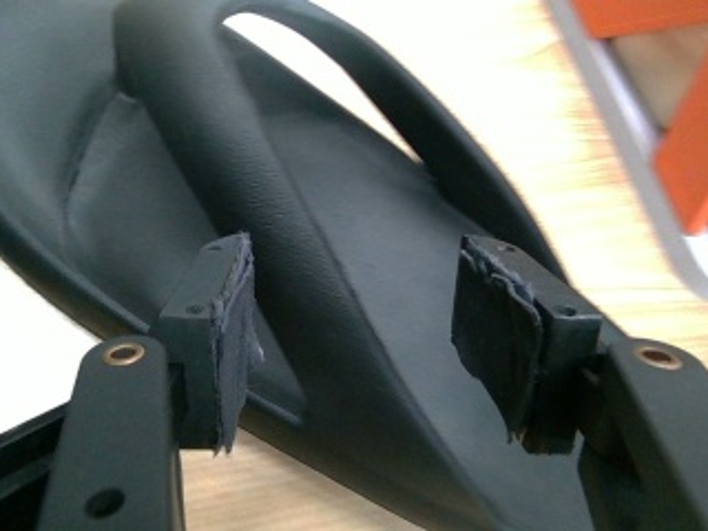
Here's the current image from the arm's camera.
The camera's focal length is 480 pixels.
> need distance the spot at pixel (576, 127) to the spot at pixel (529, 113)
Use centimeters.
2.6 cm.
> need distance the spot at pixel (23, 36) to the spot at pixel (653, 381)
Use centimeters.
19.1 cm.
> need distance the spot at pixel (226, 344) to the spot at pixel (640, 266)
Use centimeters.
21.1 cm.
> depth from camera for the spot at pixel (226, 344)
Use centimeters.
7.5 cm.
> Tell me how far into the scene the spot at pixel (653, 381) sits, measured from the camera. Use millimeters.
68 mm.
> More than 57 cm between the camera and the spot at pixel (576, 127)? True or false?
False.
